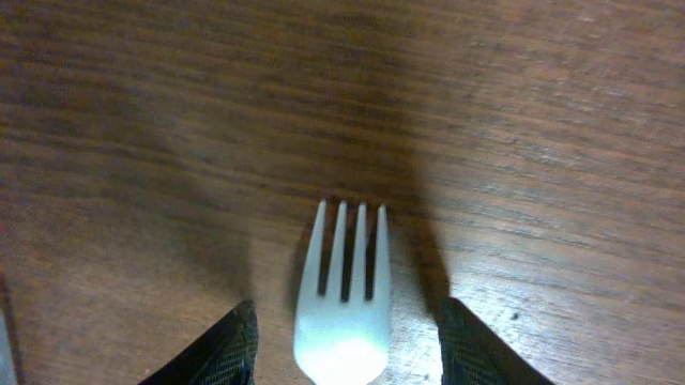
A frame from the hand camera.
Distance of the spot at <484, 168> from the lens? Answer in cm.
8.7

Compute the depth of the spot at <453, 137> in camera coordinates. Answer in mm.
86

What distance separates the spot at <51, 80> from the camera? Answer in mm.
91

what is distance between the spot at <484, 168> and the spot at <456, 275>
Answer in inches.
1.2

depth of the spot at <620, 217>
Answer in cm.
8.7

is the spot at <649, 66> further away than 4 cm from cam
Yes.

